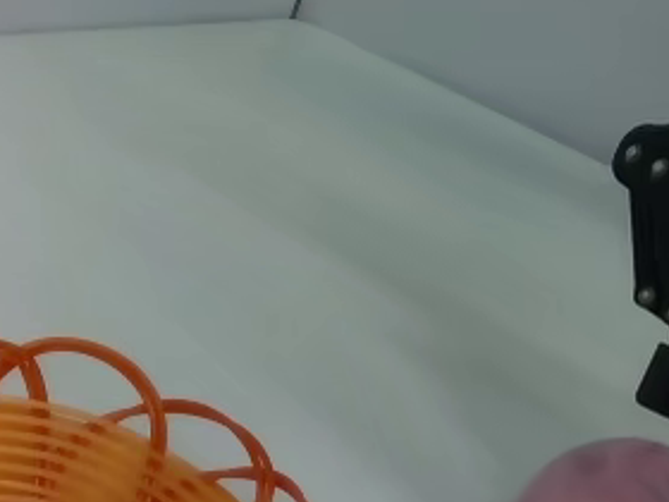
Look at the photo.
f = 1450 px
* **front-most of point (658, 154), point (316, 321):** point (658, 154)
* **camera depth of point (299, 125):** 0.73 metres
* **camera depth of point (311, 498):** 0.41 metres
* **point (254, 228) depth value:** 0.58 metres
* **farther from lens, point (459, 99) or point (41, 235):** point (459, 99)
